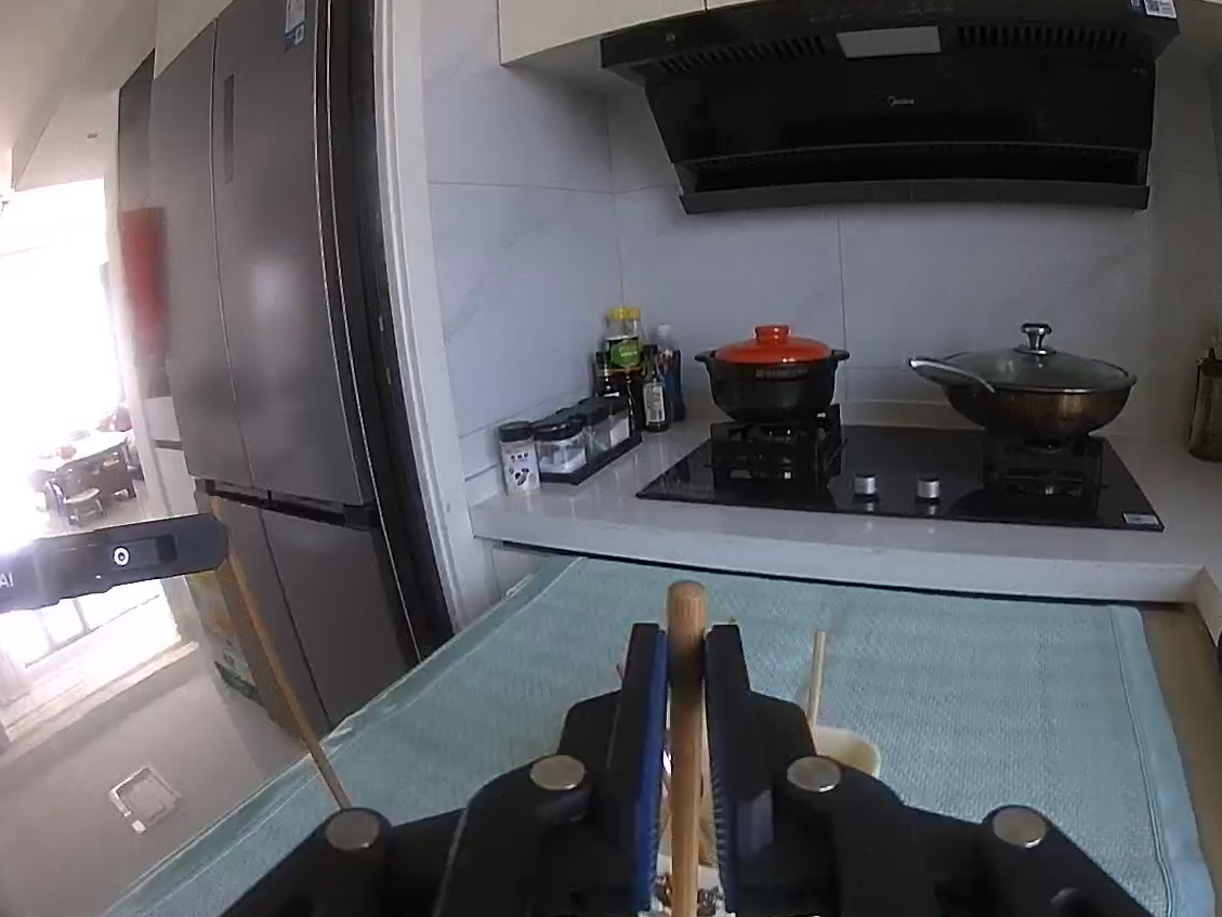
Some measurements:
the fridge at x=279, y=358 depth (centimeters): 104
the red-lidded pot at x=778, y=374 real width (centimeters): 20
